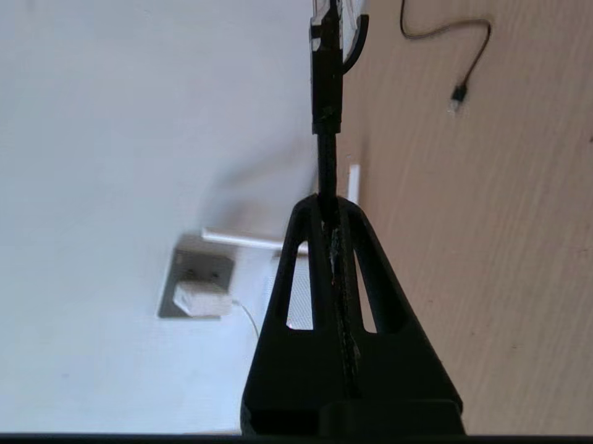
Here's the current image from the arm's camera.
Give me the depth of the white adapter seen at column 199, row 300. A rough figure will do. 49 centimetres
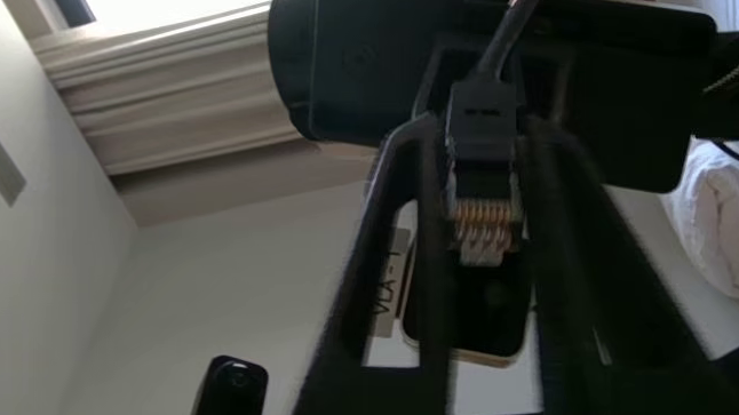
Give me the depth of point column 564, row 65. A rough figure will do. 19 centimetres
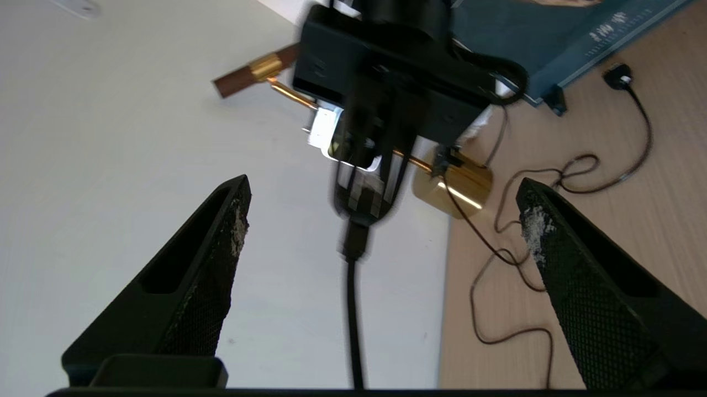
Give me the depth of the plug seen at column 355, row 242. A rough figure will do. 15 centimetres
